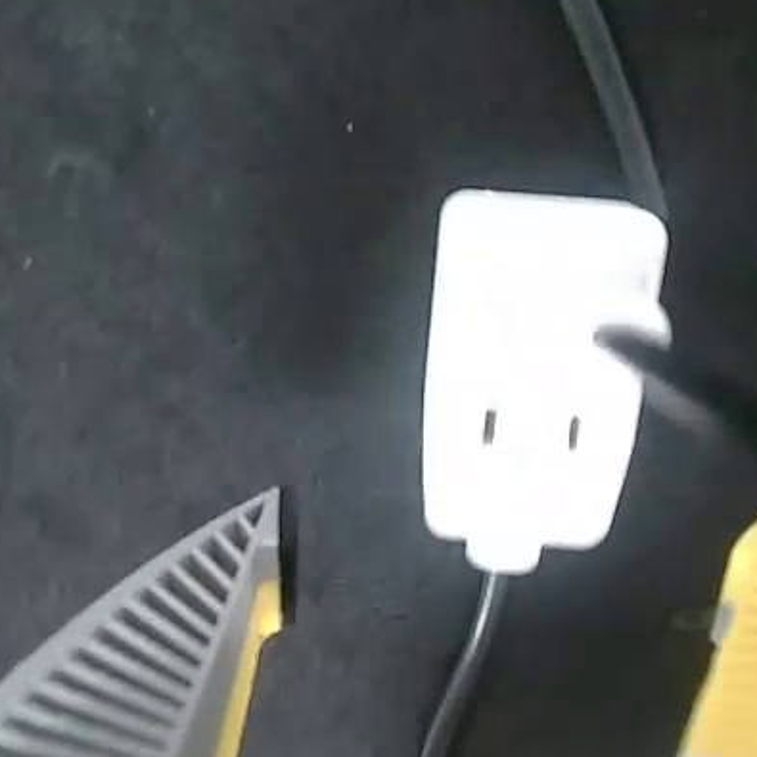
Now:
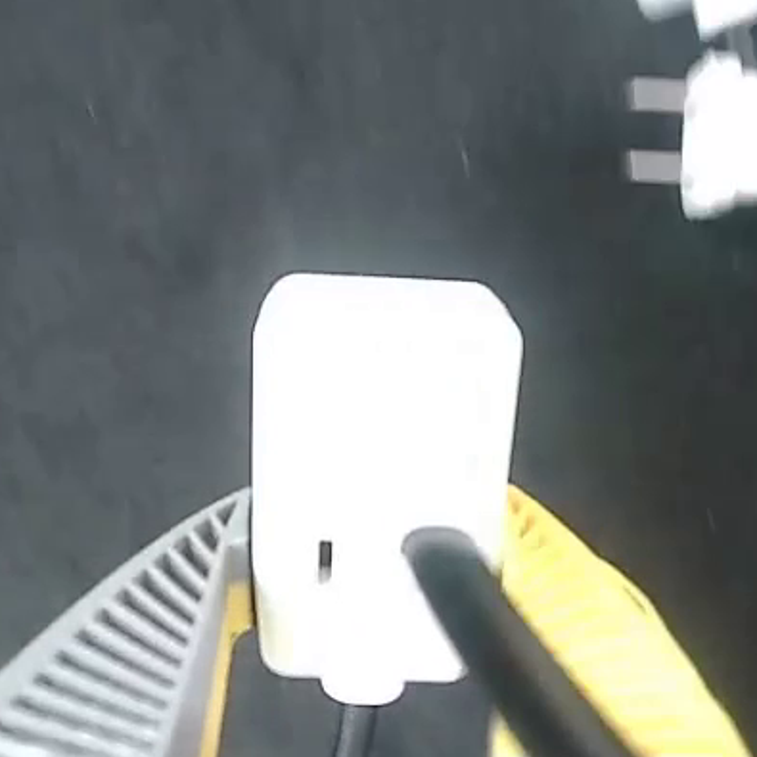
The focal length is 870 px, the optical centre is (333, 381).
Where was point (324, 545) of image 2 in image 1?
moved
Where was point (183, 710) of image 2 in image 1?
on the gripper
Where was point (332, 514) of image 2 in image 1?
moved
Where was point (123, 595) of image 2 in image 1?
on the gripper
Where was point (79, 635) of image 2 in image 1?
on the gripper
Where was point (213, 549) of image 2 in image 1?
on the gripper
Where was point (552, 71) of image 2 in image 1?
out of view
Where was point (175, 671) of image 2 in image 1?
on the gripper
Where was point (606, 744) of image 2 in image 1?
on the gripper
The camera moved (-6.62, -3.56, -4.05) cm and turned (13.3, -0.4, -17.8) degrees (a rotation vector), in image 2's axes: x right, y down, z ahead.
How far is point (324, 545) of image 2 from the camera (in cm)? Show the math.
Match in image 1: it moved, so can't triangulate
Depth by eye ≈ 11.0 cm
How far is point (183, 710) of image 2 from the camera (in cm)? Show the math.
Match in image 1: it moves with the camera, so can't triangulate
Depth by eye ≈ 8.8 cm
